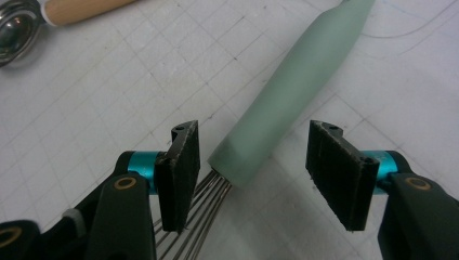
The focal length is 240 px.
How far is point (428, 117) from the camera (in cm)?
11.0
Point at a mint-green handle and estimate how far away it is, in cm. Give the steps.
Pixel: (317, 53)
Edge pixels: (276, 72), (312, 98)
Size in pixels = sqrt((312 - 276)^2 + (98 - 72)^2) = 44 px
True size: about 2.2 cm
Distance from the camera = focal length * true size / size in pixels = 240 * 2.2 / 44 = 12.0 cm
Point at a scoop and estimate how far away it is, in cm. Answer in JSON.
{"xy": [24, 14], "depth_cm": 20.2}
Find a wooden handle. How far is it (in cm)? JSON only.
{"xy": [64, 12], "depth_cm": 17.9}
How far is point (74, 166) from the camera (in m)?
0.159
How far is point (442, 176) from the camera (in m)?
0.103
